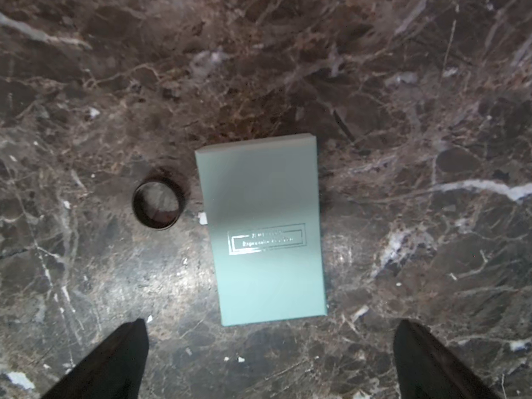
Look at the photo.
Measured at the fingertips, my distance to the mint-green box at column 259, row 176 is 5.7 centimetres.
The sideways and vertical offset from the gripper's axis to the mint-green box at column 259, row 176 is 0.5 centimetres to the left and 3.3 centimetres up.
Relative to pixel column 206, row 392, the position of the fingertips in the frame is higher.
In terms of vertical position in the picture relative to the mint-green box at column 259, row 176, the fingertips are further down.
